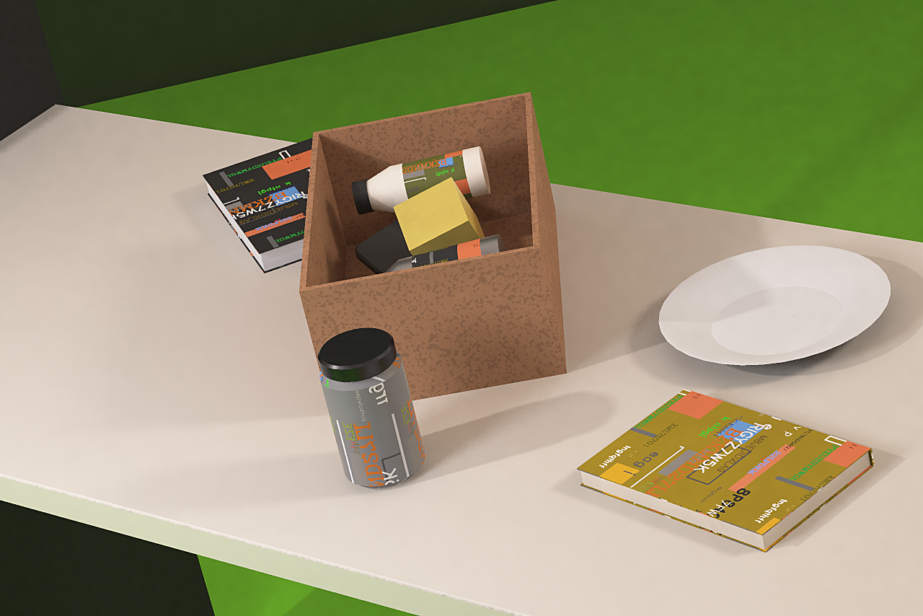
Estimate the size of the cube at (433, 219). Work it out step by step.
True span ~ 6.1 cm
Edges: (402, 232), (469, 206)
Span in pixels = sqrt((469 - 402)**2 + (232 - 206)**2) = 72 px
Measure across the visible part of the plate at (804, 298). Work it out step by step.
True span ~ 19.2 cm
Edges: (660, 329), (888, 281)
Span in pixels = sqrt((888 - 660)**2 + (329 - 281)**2) = 233 px
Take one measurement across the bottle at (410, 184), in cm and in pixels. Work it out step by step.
True span ~ 12.1 cm
Edges: (353, 197), (486, 169)
Span in pixels = sqrt((486 - 353)**2 + (197 - 169)**2) = 136 px
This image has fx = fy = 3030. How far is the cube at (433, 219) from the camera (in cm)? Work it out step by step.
Depth = focal length * true span / span in pixels = 3030 * 6.1 / 72 = 256.7 cm
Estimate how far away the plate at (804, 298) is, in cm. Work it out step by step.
Depth = focal length * true span / span in pixels = 3030 * 19.2 / 233 = 249.7 cm
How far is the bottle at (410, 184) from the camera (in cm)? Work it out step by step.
Depth = focal length * true span / span in pixels = 3030 * 12.1 / 136 = 269.6 cm
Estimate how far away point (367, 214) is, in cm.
276.7
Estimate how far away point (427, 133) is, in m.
2.728
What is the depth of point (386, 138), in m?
2.730
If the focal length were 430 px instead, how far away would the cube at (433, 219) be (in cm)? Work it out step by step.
Depth = focal length * true span / span in pixels = 430 * 6.1 / 72 = 36.4 cm
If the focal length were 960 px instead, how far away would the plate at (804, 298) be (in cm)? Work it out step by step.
Depth = focal length * true span / span in pixels = 960 * 19.2 / 233 = 79.1 cm
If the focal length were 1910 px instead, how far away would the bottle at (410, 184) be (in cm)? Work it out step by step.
Depth = focal length * true span / span in pixels = 1910 * 12.1 / 136 = 169.9 cm
